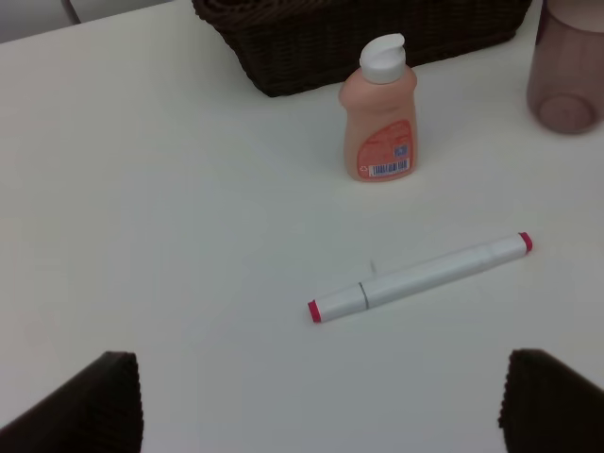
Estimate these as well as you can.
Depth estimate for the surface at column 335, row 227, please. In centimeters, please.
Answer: Approx. 42.5 cm
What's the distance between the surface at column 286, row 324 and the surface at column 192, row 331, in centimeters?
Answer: Approx. 6.4 cm
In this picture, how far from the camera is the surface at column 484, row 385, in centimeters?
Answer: Approx. 34.8 cm
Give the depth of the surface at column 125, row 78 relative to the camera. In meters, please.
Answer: Approx. 0.545 m
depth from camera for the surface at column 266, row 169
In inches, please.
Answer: Approx. 18.3 in
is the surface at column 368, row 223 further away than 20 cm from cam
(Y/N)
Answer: Y
